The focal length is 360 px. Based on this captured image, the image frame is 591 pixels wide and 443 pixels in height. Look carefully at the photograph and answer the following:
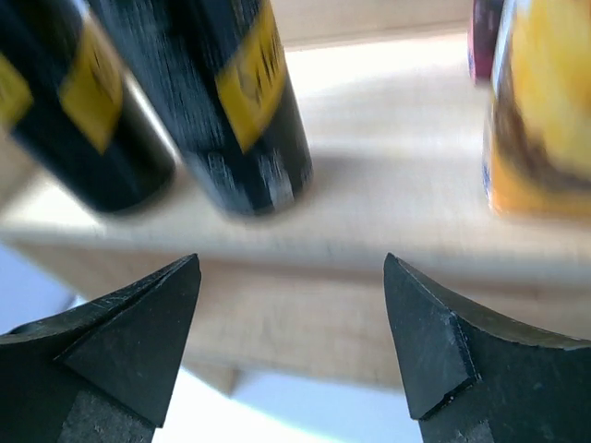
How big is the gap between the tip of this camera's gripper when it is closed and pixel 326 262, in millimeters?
20

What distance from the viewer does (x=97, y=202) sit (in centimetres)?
18.6

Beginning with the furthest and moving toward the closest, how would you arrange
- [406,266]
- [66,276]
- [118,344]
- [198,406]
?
[198,406], [66,276], [406,266], [118,344]

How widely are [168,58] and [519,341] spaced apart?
0.116 meters

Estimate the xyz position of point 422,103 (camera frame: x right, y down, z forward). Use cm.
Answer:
(6.8, -6.6, 20.7)

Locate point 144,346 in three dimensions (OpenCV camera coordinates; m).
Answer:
(-0.044, 0.035, 0.099)

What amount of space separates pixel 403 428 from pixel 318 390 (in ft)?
0.404

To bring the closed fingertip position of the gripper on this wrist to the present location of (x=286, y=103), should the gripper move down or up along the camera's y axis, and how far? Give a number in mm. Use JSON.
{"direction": "up", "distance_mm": 64}

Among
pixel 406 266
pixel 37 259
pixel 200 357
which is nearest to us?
pixel 406 266

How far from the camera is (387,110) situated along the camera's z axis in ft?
0.690

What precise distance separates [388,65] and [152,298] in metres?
0.212

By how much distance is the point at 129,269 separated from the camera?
13.47 inches

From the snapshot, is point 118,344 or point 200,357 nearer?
point 118,344

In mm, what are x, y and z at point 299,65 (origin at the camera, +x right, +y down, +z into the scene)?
(-3, -115, 271)

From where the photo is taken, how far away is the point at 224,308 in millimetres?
395

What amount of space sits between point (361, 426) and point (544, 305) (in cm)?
29.4

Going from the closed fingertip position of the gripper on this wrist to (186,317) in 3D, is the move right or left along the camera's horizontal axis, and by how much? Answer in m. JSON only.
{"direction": "left", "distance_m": 0.037}

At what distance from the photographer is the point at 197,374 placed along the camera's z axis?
0.461 m

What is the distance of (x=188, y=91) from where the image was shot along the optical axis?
0.120 meters

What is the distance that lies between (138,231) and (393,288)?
138 millimetres

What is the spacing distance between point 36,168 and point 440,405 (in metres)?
0.288

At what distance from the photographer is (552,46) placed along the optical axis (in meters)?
0.103

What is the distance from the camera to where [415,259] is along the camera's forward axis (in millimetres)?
148

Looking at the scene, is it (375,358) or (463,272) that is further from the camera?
(375,358)

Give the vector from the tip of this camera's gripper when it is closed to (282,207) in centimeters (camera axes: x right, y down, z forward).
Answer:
(-0.5, -2.4, 2.2)

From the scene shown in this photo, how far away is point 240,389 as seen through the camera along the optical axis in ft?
1.796

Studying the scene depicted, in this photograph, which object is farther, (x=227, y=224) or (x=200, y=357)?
(x=200, y=357)
